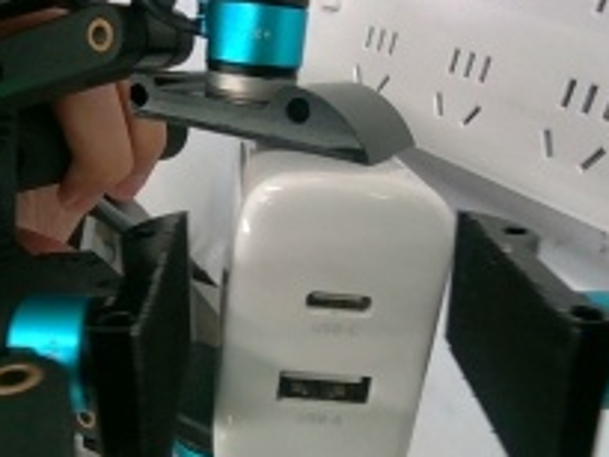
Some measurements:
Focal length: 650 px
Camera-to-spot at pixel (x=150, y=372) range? 91 mm
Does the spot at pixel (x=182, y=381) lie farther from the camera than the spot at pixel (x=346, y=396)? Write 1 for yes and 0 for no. 1
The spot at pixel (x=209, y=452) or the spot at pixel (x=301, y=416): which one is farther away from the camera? the spot at pixel (x=209, y=452)
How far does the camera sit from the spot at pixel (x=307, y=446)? 74 mm
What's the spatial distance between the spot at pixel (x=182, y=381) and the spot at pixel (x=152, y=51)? 51 mm
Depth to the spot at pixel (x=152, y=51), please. 86 mm
